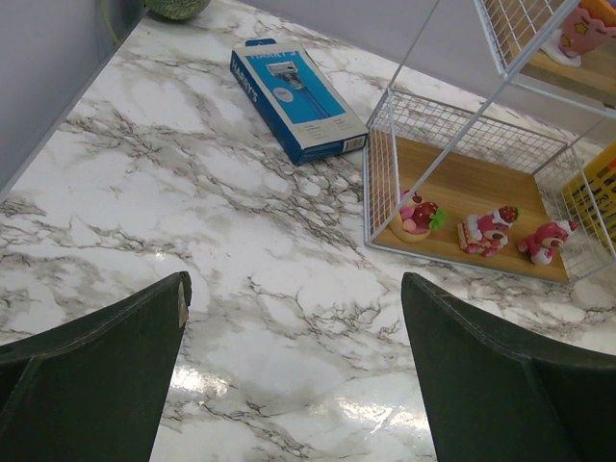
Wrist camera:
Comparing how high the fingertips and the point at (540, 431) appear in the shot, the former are higher.
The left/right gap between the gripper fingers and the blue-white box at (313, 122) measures 10 mm to the right.
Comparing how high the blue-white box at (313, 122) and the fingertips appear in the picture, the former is higher.
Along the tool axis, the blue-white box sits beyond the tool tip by 344 mm.
